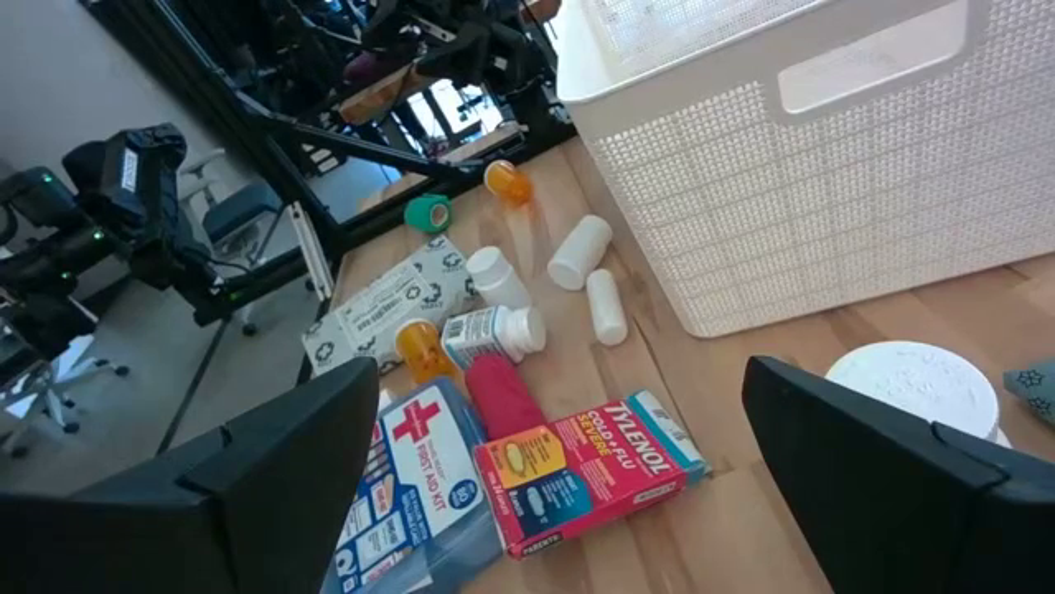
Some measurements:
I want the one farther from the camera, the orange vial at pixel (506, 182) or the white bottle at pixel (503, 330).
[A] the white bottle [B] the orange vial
B
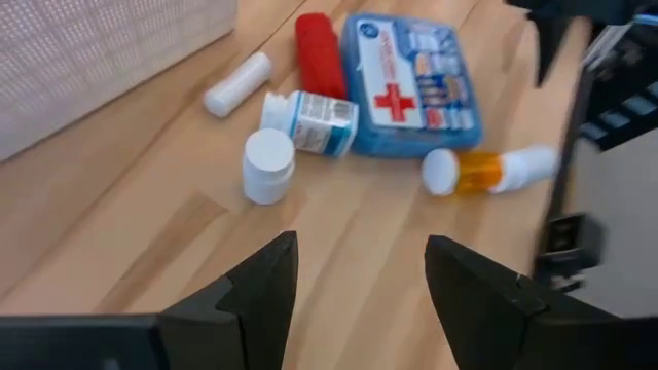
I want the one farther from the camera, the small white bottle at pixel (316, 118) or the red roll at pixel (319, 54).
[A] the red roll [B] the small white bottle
A
